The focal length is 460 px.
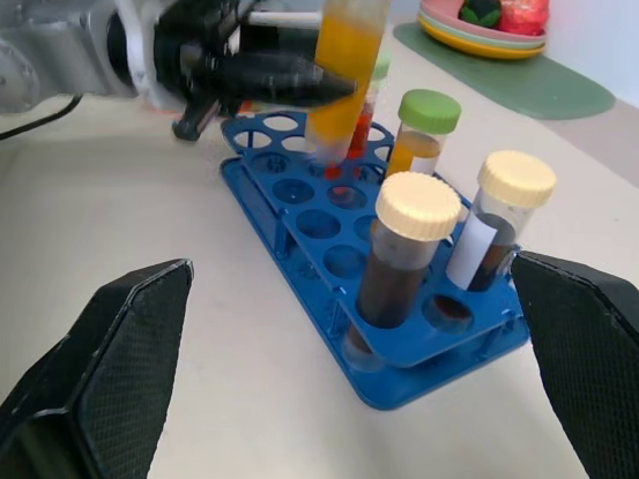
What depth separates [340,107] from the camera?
0.835 feet

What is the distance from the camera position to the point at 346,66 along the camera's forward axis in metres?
0.233

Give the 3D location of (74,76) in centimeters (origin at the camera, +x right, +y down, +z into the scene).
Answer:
(-14.6, -9.8, 26.9)

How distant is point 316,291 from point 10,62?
8.83 inches

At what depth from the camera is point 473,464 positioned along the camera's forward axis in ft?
0.740

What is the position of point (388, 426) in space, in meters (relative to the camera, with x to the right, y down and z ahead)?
(0.036, 0.097, 0.235)

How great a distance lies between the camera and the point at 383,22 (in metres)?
0.223

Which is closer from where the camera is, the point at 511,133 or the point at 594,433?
the point at 594,433

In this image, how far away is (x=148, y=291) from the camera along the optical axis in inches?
3.02

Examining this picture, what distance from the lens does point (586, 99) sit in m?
0.619

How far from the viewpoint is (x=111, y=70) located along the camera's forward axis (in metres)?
0.265

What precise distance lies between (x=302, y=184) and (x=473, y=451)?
0.620 feet

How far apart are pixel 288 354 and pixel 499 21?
65.4 centimetres

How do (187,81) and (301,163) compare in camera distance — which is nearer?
(187,81)

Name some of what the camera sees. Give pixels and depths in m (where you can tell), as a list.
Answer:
- green-capped red tube (371, 97)
- green-capped amber tube (421, 133): 0.261 m

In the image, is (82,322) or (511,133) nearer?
(82,322)

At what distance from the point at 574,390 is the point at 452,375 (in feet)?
0.635

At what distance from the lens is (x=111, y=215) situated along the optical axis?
32.1 centimetres
